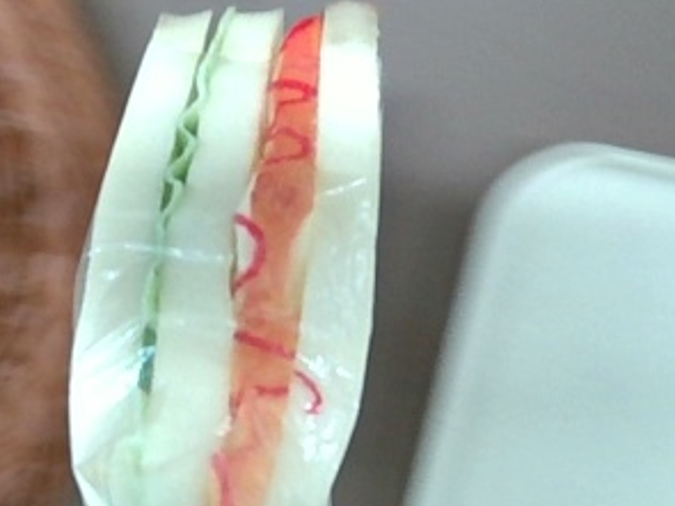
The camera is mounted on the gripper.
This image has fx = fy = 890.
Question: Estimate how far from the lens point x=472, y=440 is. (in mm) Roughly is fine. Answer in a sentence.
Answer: Point x=472, y=440 sits 314 millimetres from the camera.

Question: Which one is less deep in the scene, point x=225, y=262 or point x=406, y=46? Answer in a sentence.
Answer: Of point x=225, y=262 and point x=406, y=46, the one in front from the camera's view is point x=225, y=262.

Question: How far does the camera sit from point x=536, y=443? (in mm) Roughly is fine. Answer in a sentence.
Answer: Point x=536, y=443 is at a depth of 315 millimetres.

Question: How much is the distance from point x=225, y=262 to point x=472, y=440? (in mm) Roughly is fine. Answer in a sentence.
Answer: The distance from point x=225, y=262 to point x=472, y=440 is 190 millimetres.

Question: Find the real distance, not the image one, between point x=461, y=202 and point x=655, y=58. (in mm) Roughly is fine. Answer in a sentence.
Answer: The distance separating point x=461, y=202 and point x=655, y=58 is roughly 75 millimetres.

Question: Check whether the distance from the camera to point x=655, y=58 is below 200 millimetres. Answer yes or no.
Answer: no

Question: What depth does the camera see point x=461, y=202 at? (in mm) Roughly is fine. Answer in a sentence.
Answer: The depth of point x=461, y=202 is 297 millimetres.

